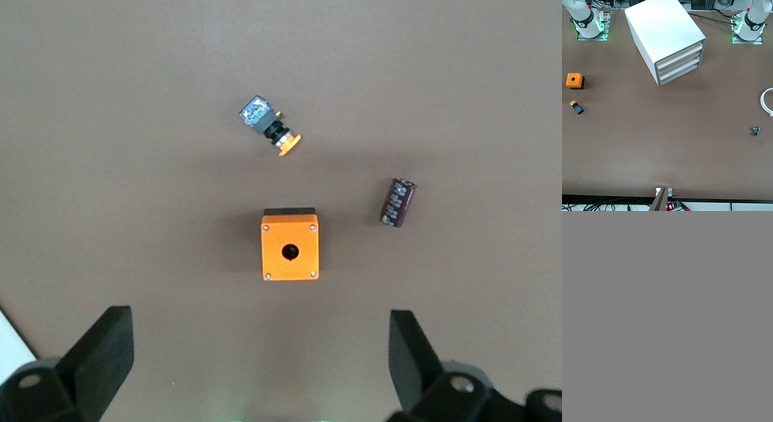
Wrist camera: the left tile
the orange box at pixel [291, 244] depth estimate: 56.0 centimeters.
the orange box at pixel [291, 244] offset from gripper (L/R): 1.2 centimeters to the right.
